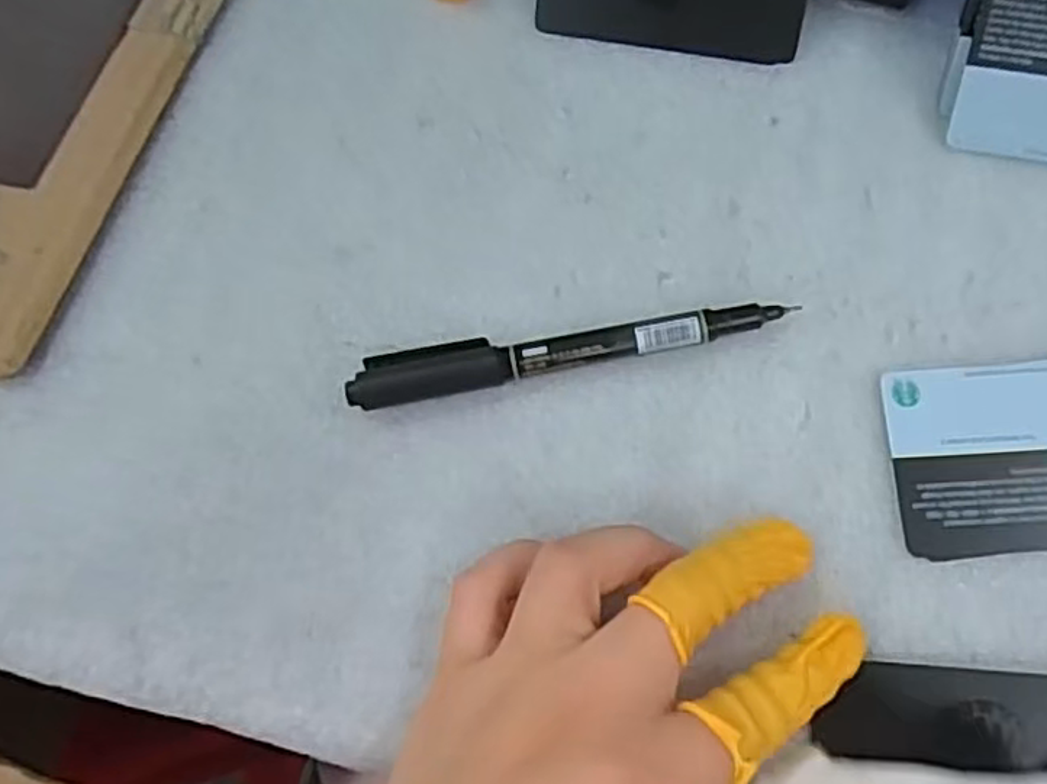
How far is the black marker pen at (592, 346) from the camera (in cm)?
26.3
